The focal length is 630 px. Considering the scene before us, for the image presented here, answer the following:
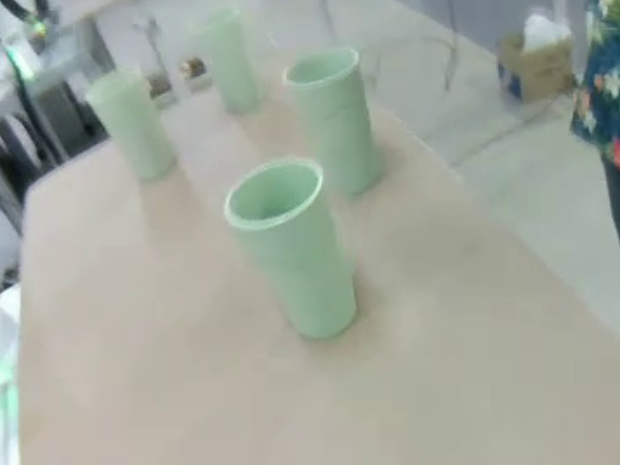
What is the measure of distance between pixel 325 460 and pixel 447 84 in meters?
2.346

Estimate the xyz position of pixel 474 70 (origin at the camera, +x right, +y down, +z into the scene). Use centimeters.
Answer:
(70.4, -73.2, 263.9)

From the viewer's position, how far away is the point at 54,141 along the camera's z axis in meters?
2.278

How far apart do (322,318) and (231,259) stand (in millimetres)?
195

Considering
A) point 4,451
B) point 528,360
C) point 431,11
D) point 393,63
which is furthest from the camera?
point 431,11

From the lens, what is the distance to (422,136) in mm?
2361

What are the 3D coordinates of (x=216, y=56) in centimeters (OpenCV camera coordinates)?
(-15.2, -27.9, 95.9)

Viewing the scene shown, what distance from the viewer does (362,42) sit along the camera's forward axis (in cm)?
319.5

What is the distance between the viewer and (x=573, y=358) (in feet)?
1.646

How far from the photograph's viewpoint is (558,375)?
0.494 metres

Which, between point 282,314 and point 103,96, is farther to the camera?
point 103,96

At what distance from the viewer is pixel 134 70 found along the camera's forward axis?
35.94 inches

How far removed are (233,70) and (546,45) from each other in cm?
165.3

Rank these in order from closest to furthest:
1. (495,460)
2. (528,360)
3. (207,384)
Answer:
(495,460)
(528,360)
(207,384)

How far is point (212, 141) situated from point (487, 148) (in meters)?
1.448

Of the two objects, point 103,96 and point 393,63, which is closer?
point 103,96

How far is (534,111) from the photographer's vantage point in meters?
2.286

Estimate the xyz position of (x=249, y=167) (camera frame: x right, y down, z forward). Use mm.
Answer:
(-88, -94, 896)

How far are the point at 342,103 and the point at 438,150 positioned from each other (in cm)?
164.1

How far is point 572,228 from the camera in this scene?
1.788 m

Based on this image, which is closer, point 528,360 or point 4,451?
point 528,360

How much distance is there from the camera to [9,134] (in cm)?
234.7

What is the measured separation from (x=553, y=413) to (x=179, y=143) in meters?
0.757
